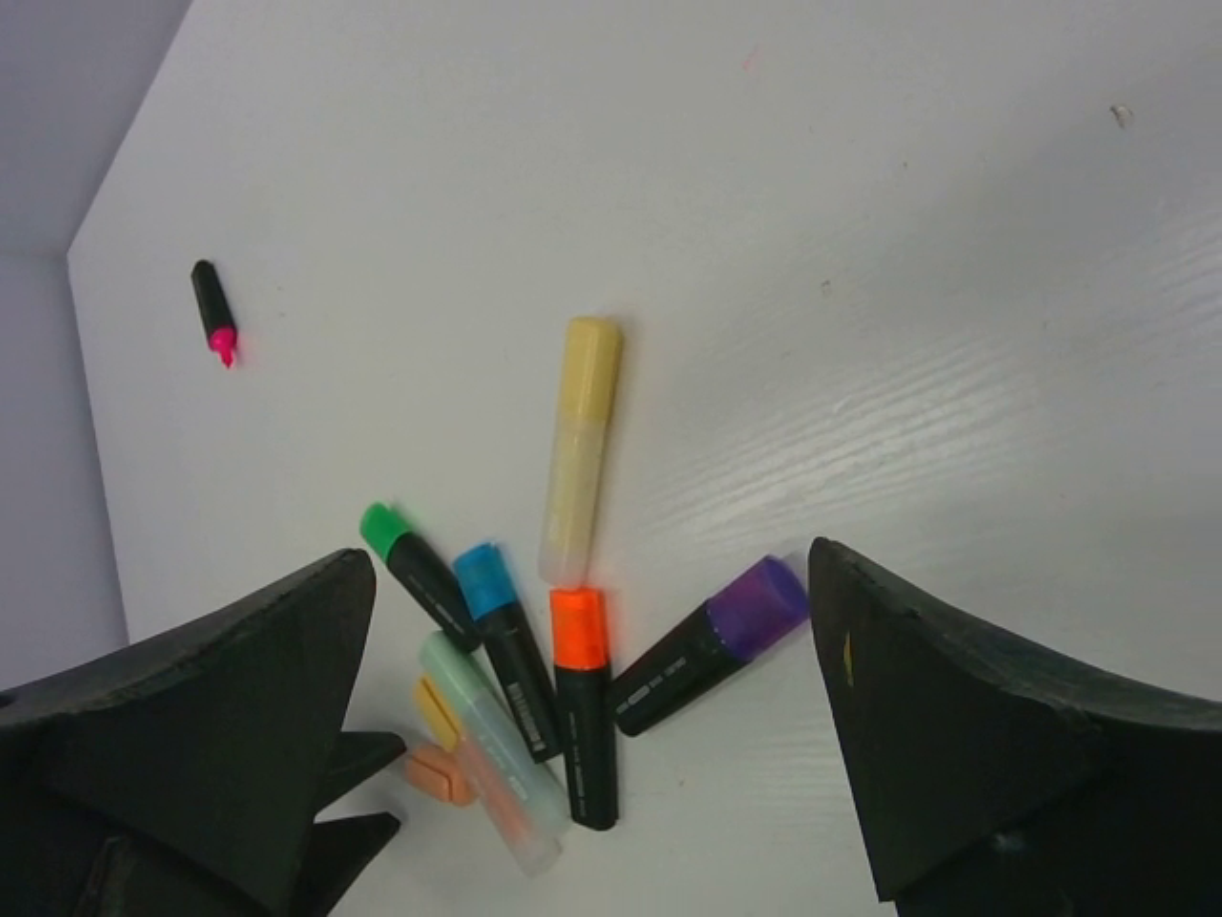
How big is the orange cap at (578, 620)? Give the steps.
Actual size ≈ 3.4 cm
Edges: (576, 589), (582, 669)
Size in pixels = √((582 - 576)² + (669 - 589)²) = 80 px
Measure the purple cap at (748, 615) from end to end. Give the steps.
Actual size ≈ 3.5 cm
Edges: (718, 637), (797, 581)
Size in pixels = √((797 - 718)² + (637 - 581)²) = 97 px
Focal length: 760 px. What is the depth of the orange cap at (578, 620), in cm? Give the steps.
Depth = focal length · actual size / size in pixels = 760 · 3.4 / 80 = 32.3 cm
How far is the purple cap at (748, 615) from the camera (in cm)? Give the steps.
Depth = focal length · actual size / size in pixels = 760 · 3.5 / 97 = 27.4 cm
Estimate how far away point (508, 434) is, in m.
0.366
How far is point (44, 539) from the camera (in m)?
0.767
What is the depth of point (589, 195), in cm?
32.6
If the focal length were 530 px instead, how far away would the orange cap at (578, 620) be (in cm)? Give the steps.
Depth = focal length · actual size / size in pixels = 530 · 3.4 / 80 = 22.5 cm
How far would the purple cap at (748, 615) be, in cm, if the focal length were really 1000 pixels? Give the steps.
Depth = focal length · actual size / size in pixels = 1000 · 3.5 / 97 = 36.1 cm
